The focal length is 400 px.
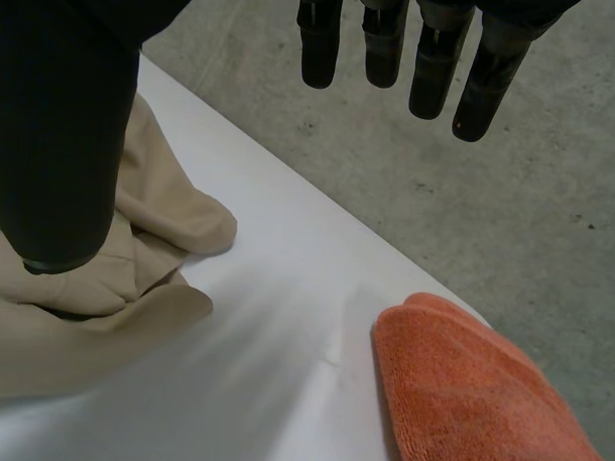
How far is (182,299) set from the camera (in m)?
0.25

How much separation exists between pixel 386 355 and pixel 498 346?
12.4cm

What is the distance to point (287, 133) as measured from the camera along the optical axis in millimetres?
671

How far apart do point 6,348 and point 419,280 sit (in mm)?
526

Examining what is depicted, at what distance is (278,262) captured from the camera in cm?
38.6

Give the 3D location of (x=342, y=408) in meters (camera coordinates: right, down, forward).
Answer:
(0.024, 0.123, 0.276)

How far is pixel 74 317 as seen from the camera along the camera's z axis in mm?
209

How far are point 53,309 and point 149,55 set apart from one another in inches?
24.82

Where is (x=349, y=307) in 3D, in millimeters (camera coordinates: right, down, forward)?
(42, 76, 398)

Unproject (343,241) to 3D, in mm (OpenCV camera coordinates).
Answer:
(49, 15, 543)

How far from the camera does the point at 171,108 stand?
0.56 m

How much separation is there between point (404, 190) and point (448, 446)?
45.8cm

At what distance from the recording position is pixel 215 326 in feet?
0.88

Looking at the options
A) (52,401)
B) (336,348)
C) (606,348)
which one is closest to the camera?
(52,401)

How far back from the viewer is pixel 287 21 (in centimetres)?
62.3

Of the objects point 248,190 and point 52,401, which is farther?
point 248,190

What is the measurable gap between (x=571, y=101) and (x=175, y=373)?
60.8cm

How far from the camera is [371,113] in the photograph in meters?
0.63

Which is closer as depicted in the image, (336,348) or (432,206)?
(336,348)

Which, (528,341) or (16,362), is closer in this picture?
(16,362)

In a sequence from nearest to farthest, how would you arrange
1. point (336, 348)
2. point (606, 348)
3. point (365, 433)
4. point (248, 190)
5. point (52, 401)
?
1. point (52, 401)
2. point (365, 433)
3. point (336, 348)
4. point (248, 190)
5. point (606, 348)

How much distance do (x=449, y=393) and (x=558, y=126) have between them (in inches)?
18.29

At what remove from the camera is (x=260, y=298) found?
322 mm
